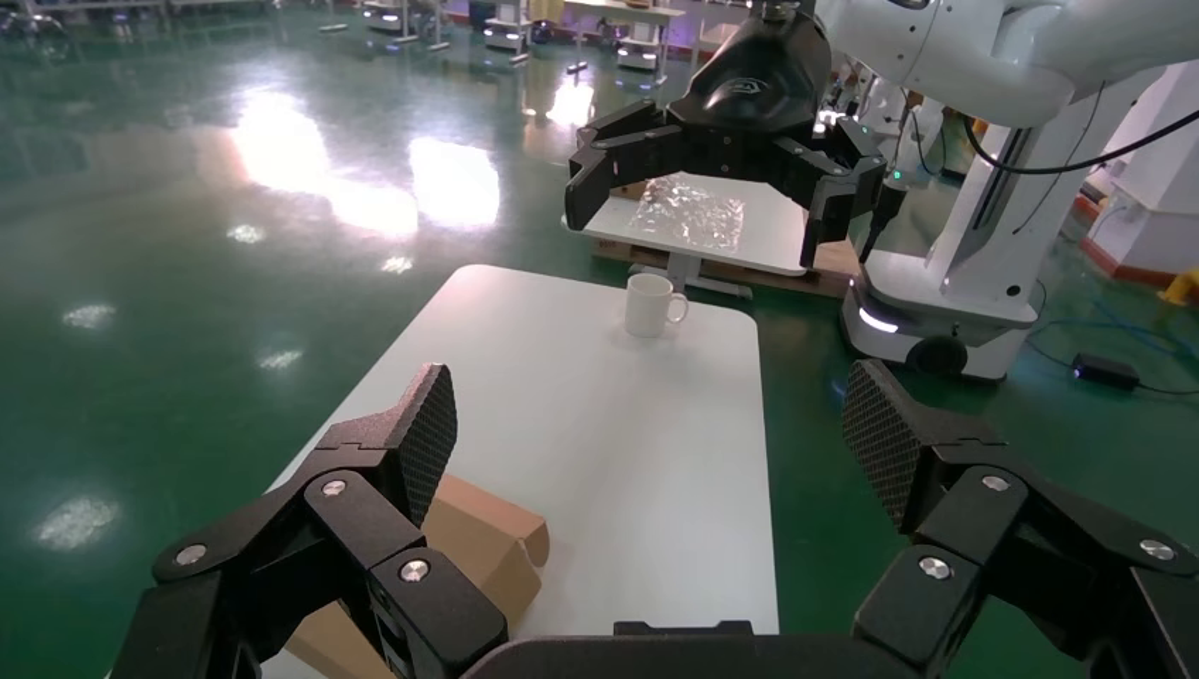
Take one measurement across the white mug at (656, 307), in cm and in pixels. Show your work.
True size ≈ 10.0 cm
Endpoints: (655, 336), (658, 277)
Size in the image = √((658 - 655)² + (336 - 277)²) = 59 px
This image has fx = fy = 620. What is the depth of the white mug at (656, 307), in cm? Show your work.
Depth = focal length × true size / size in the image = 620 × 10.0 / 59 = 105.1 cm
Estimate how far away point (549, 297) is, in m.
1.129
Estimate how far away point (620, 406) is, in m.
0.886
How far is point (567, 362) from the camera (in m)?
0.965
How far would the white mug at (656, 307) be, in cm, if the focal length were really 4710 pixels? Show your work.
Depth = focal length × true size / size in the image = 4710 × 10.0 / 59 = 798.3 cm
